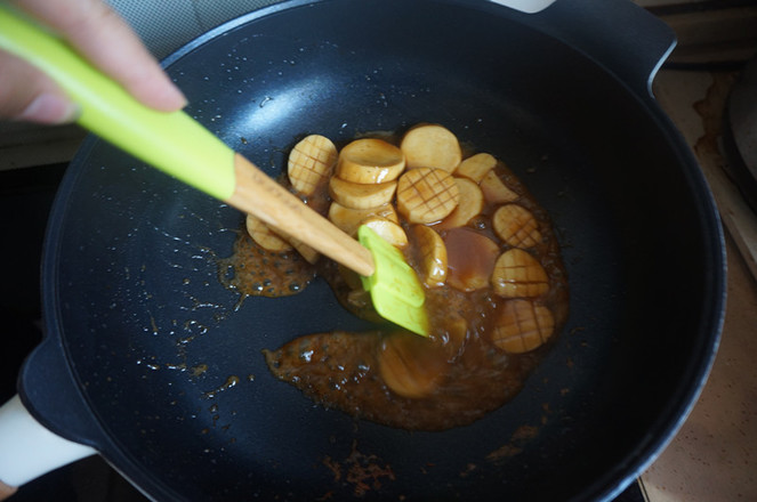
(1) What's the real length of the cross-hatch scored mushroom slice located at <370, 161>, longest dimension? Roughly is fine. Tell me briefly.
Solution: close to 34 mm
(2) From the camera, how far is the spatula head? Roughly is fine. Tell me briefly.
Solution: About 292 mm from the camera.
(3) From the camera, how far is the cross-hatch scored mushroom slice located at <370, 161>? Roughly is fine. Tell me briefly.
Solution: About 326 mm from the camera.
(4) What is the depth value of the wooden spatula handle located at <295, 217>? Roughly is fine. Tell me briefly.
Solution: Maybe 244 mm.
